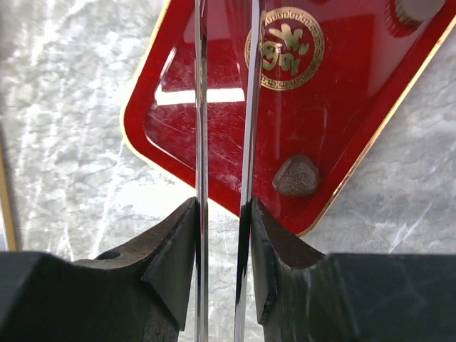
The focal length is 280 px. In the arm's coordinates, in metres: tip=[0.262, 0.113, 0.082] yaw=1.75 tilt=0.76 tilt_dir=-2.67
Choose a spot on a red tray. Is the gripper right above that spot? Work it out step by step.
Red tray: pixel (361, 53)
Spot straight below the gripper: (252, 179)
Error right in the picture ≈ 0.073 m
Error up in the picture ≈ 0.089 m
Picture right, in the arm's axes = (cos(yaw), sin(yaw)) = (cos(1.75), sin(1.75)) = (-0.178, 0.984)
Picture up, in the arm's axes = (-sin(yaw), cos(yaw)) = (-0.984, -0.178)
Move = error right × picture right + error up × picture up = 0.073 × (-0.178, 0.984) + 0.089 × (-0.984, -0.178) = (-0.101, 0.056) m
New position = tip + move = (0.262, 0.113) + (-0.101, 0.056) = (0.161, 0.169) m
Length of the move = √((-0.101)² + 0.056²) = 0.115 m
Lined up (within 0.02 m)? 0.115 ≥ 0.02, so no
